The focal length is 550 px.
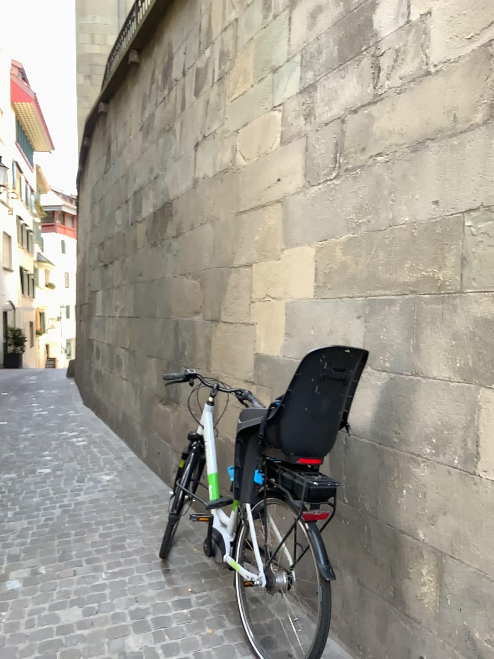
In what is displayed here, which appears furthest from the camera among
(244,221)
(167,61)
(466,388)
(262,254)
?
(167,61)

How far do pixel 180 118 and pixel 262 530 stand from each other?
11.0ft

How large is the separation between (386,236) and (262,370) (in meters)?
1.16

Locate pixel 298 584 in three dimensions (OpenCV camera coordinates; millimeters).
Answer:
(246, 1253, 2695)

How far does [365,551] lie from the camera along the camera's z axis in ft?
7.37

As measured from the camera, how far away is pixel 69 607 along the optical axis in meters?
2.73

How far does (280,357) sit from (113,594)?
1.49 metres

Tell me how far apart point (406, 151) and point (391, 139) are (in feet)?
0.38

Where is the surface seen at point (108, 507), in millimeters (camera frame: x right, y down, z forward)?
(-1017, 1304, 4012)

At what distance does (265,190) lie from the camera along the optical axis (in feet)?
10.1

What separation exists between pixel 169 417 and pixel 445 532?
2.88m

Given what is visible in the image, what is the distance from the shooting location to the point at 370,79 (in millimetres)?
2297

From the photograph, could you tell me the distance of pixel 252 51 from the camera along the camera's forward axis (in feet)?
10.7

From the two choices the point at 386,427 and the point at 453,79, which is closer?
the point at 453,79

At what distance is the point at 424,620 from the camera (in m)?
1.95

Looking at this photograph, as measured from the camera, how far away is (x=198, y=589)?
2.83 meters

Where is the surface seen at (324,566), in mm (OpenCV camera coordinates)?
(323, 1012, 2340)

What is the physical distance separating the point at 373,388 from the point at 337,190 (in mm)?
907

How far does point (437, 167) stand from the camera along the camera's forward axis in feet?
6.42

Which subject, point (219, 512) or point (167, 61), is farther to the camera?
point (167, 61)

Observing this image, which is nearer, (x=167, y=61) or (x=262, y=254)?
(x=262, y=254)

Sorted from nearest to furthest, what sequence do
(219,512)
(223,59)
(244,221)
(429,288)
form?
1. (429,288)
2. (219,512)
3. (244,221)
4. (223,59)

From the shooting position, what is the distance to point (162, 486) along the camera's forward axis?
14.7 feet
